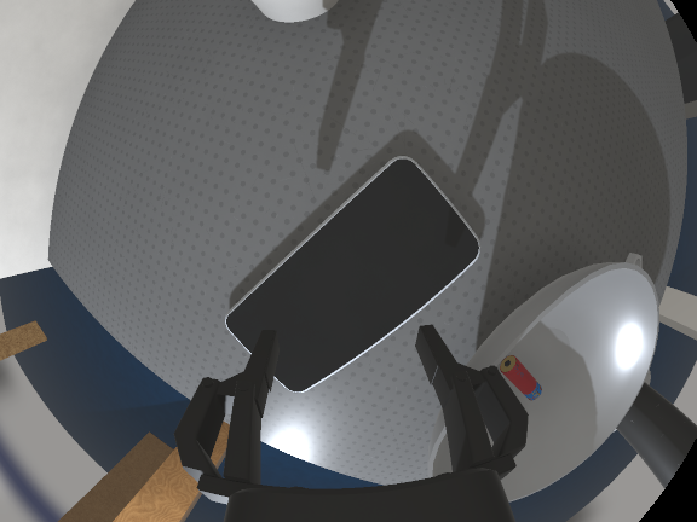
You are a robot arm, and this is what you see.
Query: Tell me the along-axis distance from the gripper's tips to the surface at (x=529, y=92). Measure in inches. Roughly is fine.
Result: 2 in
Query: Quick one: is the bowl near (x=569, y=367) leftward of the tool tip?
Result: no
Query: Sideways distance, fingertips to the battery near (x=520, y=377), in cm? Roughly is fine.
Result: 12 cm to the right
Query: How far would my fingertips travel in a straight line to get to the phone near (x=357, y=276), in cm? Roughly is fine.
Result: 4 cm
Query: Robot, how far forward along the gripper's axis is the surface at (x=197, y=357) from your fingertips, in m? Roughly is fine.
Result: 0.04 m
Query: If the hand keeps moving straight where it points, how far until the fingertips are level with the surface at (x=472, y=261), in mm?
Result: 27 mm
